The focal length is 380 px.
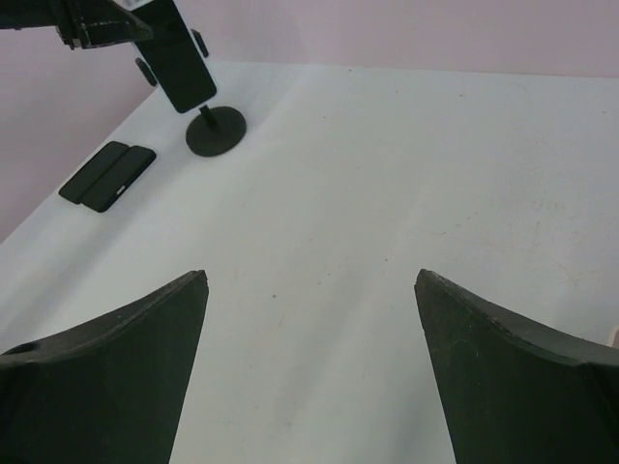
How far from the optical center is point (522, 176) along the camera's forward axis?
1.491 ft

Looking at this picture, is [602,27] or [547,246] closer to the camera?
[547,246]

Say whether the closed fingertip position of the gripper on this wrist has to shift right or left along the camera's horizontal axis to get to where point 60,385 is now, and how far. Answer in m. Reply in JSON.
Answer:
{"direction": "left", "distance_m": 0.043}

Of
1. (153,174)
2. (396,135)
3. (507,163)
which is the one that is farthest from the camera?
(153,174)

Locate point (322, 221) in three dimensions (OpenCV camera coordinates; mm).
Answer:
(12, -17, 504)

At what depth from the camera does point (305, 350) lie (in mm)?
409

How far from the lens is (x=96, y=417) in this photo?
2.95 inches

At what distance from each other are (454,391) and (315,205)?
0.424 meters

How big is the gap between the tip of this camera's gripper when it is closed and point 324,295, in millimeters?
296

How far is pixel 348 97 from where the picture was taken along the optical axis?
2.110 ft

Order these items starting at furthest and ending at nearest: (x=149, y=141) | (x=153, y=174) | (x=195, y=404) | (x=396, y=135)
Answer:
1. (x=149, y=141)
2. (x=153, y=174)
3. (x=396, y=135)
4. (x=195, y=404)

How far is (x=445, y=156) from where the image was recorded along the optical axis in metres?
0.508

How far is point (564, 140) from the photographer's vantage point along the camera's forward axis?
46.6 centimetres

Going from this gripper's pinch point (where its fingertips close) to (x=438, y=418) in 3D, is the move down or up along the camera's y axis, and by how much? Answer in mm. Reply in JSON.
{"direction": "down", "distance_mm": 148}

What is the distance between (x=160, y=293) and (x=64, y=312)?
54.5 centimetres

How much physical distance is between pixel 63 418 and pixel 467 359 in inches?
3.61

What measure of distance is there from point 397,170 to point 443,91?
0.173m

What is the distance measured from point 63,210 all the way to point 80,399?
0.764 meters

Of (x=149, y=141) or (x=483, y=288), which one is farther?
(x=149, y=141)

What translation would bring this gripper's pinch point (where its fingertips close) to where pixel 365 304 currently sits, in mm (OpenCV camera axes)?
(58, 60, 270)

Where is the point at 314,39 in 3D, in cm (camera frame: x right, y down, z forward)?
(0.2, -35.6, 68.5)

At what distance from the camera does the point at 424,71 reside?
0.626 m

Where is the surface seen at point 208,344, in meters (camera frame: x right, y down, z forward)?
(-0.125, 0.131, 0.448)

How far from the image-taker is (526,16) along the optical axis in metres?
0.491

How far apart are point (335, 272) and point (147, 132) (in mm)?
547

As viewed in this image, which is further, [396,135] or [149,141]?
[149,141]

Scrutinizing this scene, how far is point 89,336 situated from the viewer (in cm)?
8.3
